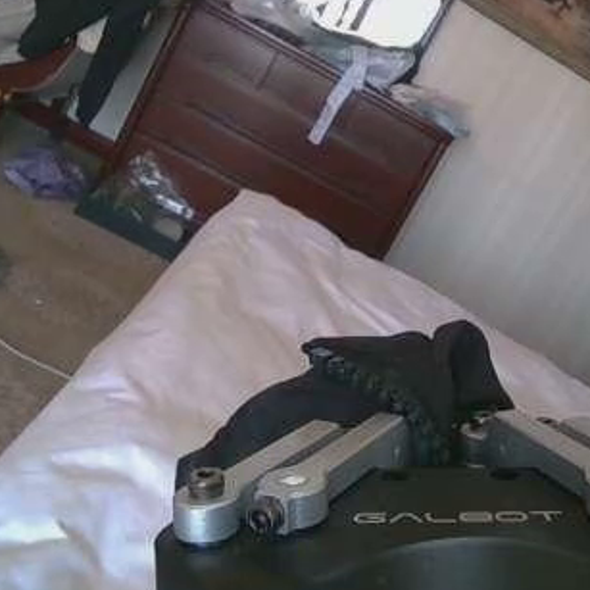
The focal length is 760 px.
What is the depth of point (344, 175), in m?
3.045
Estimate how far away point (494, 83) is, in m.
3.481
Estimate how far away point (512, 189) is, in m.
3.602
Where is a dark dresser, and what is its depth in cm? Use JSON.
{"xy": [229, 104], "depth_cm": 296.1}
